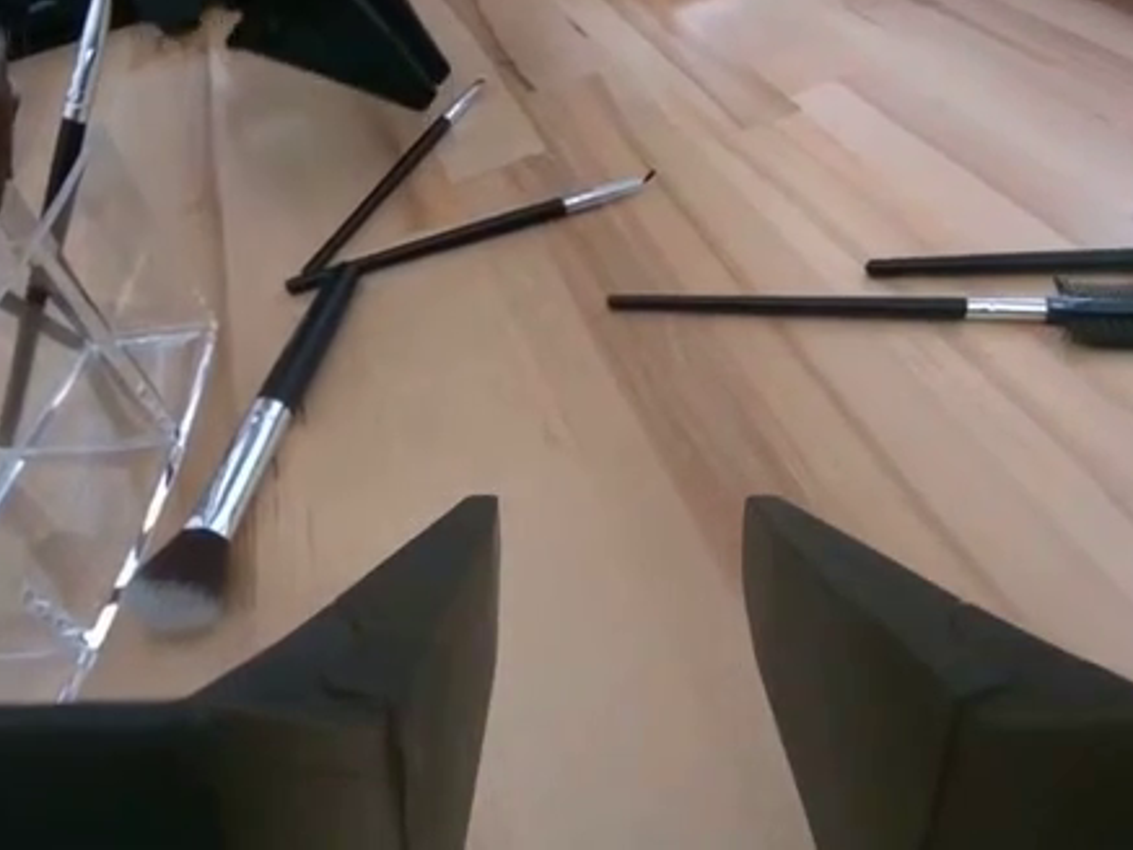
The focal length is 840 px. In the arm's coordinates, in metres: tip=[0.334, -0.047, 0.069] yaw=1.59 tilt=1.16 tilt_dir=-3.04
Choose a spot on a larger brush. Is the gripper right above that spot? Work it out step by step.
Larger brush: pixel (245, 478)
Going straight down, the gripper lands at: (677, 776)
Offset right in the image ≈ -0.110 m
Offset up in the image ≈ 0.083 m
Image right, in the arm's axes = (cos(yaw), sin(yaw)) = (cos(1.59), sin(1.59)) = (-0.019, 1.000)
Image up, in the arm's axes = (-sin(yaw), cos(yaw)) = (-1.000, -0.019)
Move = offset right · image right + offset up · image up = -0.110 · (-0.019, 1.000) + 0.083 · (-1.000, -0.019) = (-0.081, -0.112) m
Goal = tip + move = (0.334, -0.047) + (-0.081, -0.112) = (0.253, -0.159) m
Distance to move = √((-0.081)² + (-0.112)²) = 0.138 m
Lined up (within 0.02 m)? 0.138 ≥ 0.02, so no
